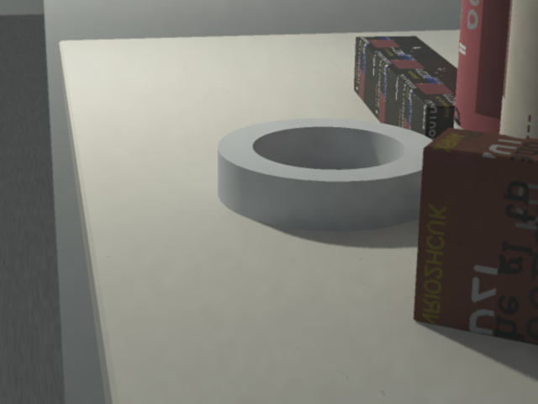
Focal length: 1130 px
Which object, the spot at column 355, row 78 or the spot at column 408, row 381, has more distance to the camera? The spot at column 355, row 78.
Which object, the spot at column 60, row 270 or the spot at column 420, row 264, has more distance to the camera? The spot at column 60, row 270.
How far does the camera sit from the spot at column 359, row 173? 0.522 m.
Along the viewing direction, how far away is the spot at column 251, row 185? 0.527 m.
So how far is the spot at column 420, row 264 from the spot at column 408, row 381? 0.053 m.
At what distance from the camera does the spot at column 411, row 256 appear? 0.491 m.
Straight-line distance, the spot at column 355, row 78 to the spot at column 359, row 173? 0.260 m.
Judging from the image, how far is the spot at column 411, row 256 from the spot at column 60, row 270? 0.650 m.
